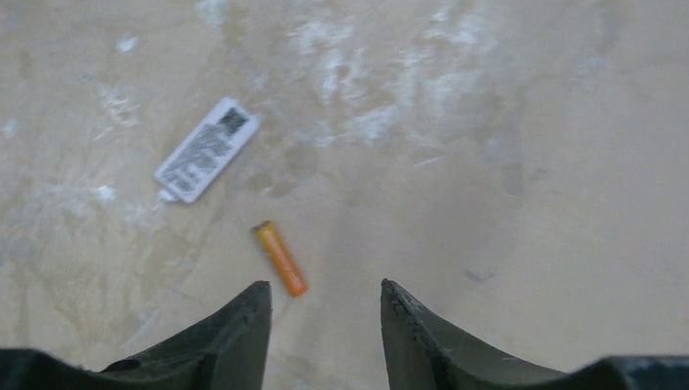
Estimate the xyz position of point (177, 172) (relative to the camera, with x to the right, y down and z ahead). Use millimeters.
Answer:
(-85, -11, 213)

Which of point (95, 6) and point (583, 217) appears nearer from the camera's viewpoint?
point (95, 6)

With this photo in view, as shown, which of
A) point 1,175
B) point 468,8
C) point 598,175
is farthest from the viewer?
point 598,175

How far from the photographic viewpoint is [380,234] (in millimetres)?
241

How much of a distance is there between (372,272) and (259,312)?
0.448 ft

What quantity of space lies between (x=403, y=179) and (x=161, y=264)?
0.460ft

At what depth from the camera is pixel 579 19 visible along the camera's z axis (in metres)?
0.252

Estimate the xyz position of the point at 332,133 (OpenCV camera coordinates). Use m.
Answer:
(-0.007, -0.033, 0.232)

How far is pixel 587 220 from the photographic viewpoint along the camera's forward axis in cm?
26.3

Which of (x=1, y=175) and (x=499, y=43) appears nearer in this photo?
(x=1, y=175)

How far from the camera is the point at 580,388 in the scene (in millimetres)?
35

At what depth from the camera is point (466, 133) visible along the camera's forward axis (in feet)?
0.804

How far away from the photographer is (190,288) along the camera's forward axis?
22.4 cm

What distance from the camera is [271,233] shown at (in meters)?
0.223

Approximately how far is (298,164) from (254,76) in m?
0.051

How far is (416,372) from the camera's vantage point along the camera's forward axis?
0.080 m

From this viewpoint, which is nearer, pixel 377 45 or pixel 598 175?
pixel 377 45

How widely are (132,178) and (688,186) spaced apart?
1.092ft

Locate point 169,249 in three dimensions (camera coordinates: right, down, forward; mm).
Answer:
(-94, 29, 221)

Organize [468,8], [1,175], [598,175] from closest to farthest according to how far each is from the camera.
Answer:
[1,175], [468,8], [598,175]

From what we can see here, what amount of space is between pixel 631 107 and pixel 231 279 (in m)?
0.257

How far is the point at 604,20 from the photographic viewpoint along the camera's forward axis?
0.254 metres

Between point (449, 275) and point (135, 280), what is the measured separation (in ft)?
0.577
